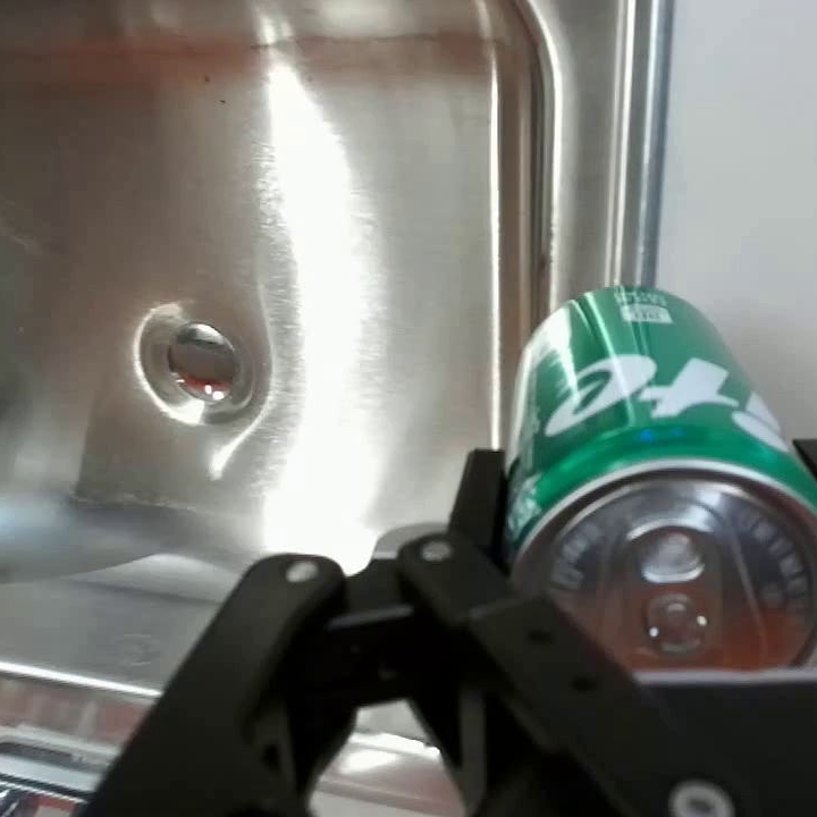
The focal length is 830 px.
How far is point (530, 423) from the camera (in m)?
0.16
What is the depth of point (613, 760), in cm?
7.5
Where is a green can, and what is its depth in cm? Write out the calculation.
Position in the image: (671, 518)
Edge pixels: (510, 478), (813, 478)
Span in pixels = 813 − 510 = 303 px
True span ≈ 4.9 cm
Depth = focal length × true span ÷ span in pixels = 830 × 4.9 ÷ 303 = 13.4 cm
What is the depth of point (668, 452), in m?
0.12
